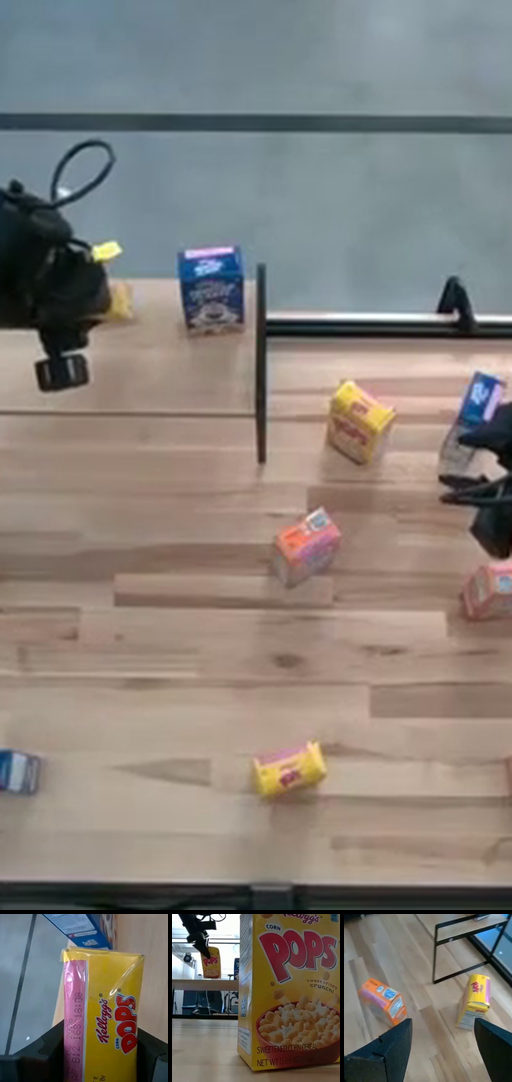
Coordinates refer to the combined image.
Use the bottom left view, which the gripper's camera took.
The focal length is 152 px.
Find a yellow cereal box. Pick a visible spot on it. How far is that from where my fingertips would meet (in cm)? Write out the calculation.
Where the fingertips would meet: pixel (95, 1025), depth ≈ 11.0 cm
Yellow cereal box: pixel (101, 1014), depth ≈ 6.7 cm
Ahead = object depth - fingertip depth = 6.7 - 11.0 = -4.3 cm
Right of the fingertips ≈ -0.1 cm
Down from the fingertips ≈ -1.2 cm
Distance = sqrt(ahead^2 + right^2 + down^2) = sqrt((-4.3)^2 + (-0.1)^2 + (-1.2)^2) = 4.5 cm
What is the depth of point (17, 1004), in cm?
178.6
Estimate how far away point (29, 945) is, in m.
1.825
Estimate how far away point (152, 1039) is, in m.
0.072
